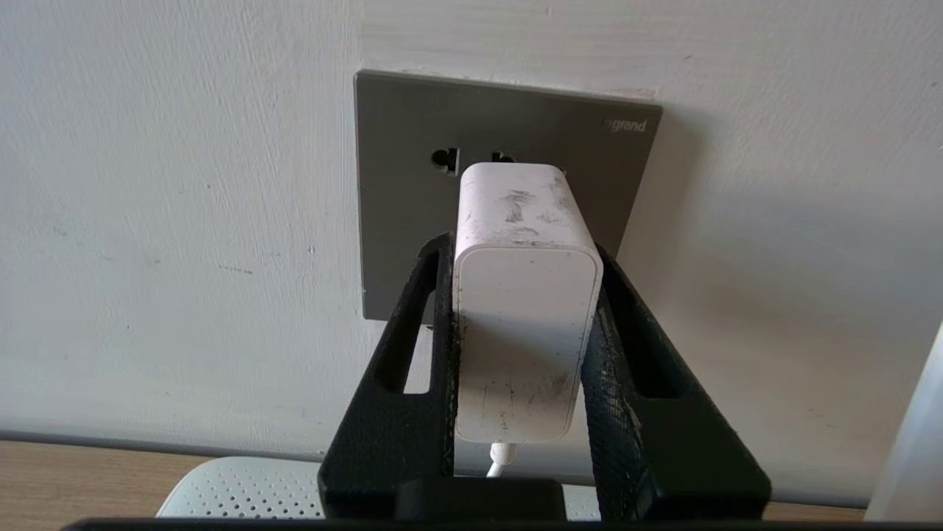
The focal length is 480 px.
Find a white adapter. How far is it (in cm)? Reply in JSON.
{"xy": [528, 262], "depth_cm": 9.0}
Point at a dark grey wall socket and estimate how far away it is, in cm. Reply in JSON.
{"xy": [440, 124], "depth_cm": 13.9}
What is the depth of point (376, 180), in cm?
14.8
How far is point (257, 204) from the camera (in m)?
0.166
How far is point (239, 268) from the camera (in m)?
0.180
